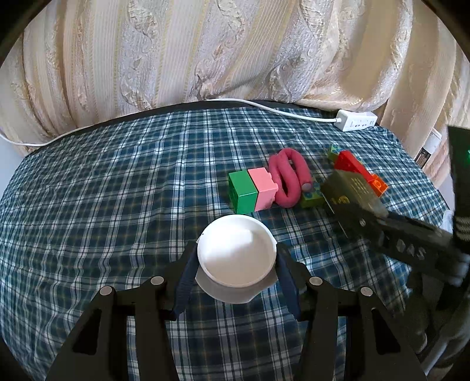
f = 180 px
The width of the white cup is 4.7 centimeters.
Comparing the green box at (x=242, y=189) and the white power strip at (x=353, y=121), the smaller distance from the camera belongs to the green box.
